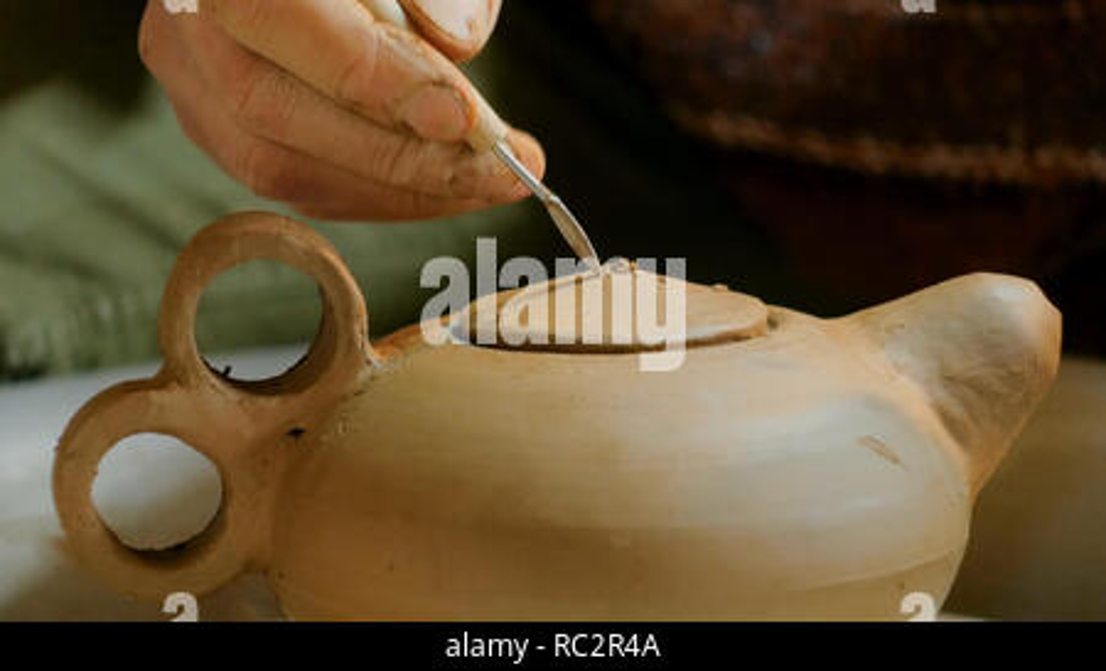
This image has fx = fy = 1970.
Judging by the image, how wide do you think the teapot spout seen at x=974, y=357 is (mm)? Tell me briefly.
Width-wise, the teapot spout seen at x=974, y=357 comes in at 41 millimetres.
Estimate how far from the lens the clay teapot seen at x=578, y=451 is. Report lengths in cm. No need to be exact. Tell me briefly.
From the lens, the clay teapot seen at x=578, y=451 is about 43 centimetres away.
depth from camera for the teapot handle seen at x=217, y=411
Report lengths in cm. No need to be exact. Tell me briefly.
Measured from the camera, the teapot handle seen at x=217, y=411 is 46 centimetres away.
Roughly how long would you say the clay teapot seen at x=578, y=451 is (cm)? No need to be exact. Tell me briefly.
The real-world length of the clay teapot seen at x=578, y=451 comes to approximately 22 centimetres.
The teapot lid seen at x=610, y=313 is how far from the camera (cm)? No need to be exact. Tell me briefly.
In this image, the depth of the teapot lid seen at x=610, y=313 is roughly 46 centimetres.
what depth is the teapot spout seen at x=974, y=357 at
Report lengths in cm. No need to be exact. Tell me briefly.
In camera coordinates, the teapot spout seen at x=974, y=357 has a depth of 48 centimetres.
